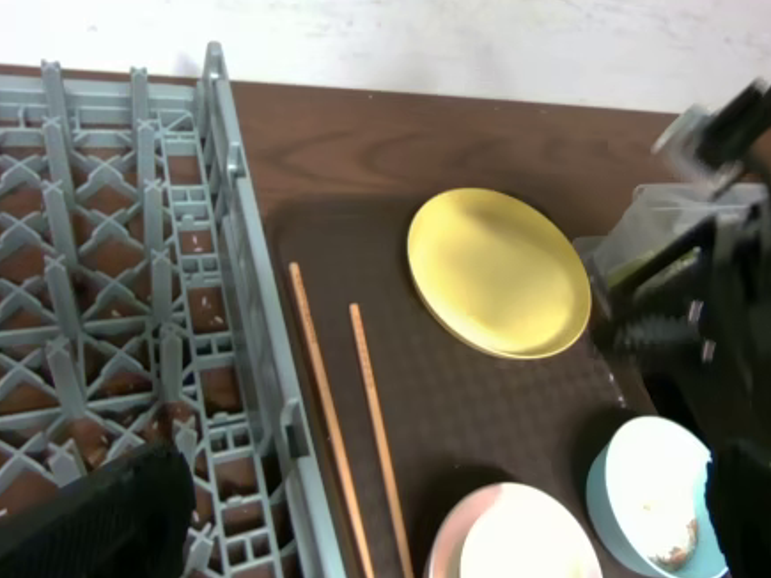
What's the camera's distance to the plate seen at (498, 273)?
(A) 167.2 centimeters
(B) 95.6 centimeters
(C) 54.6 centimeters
(C) 54.6 centimeters
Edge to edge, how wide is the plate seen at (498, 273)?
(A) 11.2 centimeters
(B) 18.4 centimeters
(B) 18.4 centimeters
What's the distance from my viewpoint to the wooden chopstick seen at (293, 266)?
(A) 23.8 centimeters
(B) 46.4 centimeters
(B) 46.4 centimeters
